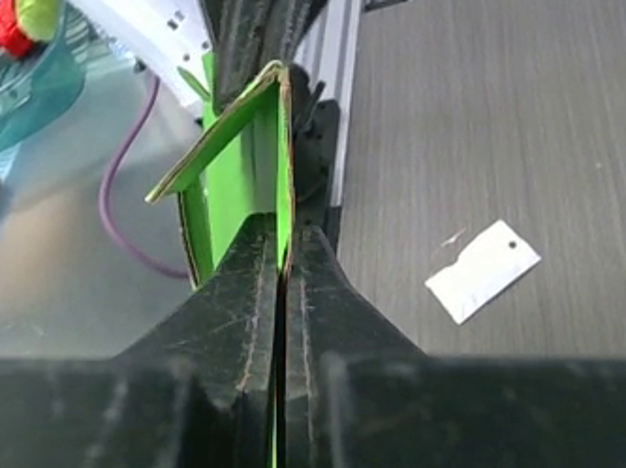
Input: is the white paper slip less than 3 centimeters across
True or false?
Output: false
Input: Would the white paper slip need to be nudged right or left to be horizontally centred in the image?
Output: left
